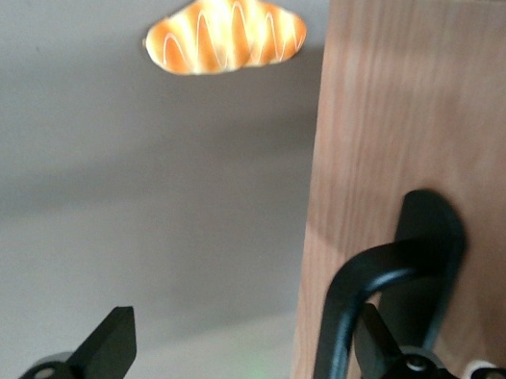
which one closer to gripper, the black metal-looking handle located at column 426, row 250 or the orange striped croissant-shaped toy located at column 227, row 31? -> black metal-looking handle
